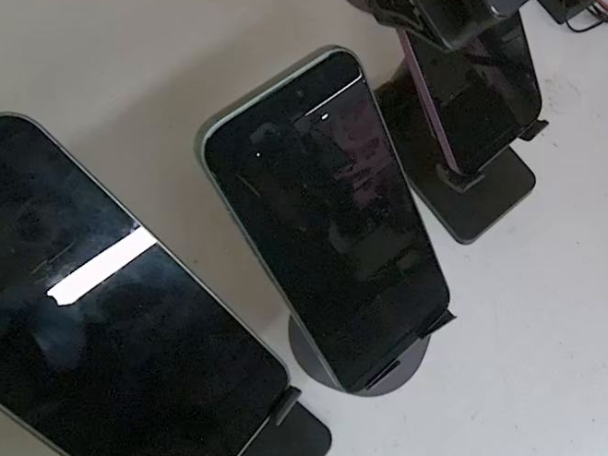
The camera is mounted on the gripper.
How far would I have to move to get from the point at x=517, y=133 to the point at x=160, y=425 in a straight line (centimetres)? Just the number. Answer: 22.4
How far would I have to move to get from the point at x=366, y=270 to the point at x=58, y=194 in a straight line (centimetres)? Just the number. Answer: 12.0
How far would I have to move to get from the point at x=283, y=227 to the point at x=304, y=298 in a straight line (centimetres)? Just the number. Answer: 3.3
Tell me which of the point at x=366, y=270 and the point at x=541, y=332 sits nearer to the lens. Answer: point at x=366, y=270
